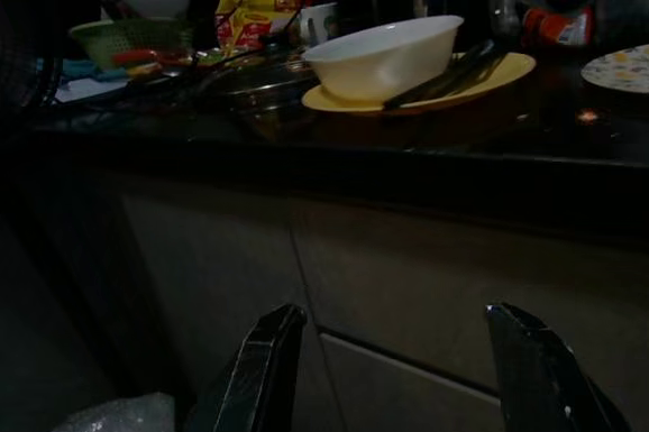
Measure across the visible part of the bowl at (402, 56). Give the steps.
Actual size ≈ 12.4 cm
Opposite edges: (320, 80), (452, 43)
Size in the image = √((452 − 320)² + (80 − 43)²) = 137 px
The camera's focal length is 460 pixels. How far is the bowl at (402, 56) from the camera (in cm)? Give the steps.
Distance = focal length × actual size ÷ size in the image = 460 × 12.4 ÷ 137 = 41.6 cm
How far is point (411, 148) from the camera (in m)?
0.313
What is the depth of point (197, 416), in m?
0.071
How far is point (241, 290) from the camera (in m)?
0.601
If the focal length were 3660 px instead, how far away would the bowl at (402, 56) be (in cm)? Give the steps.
Distance = focal length × actual size ÷ size in the image = 3660 × 12.4 ÷ 137 = 331.3 cm
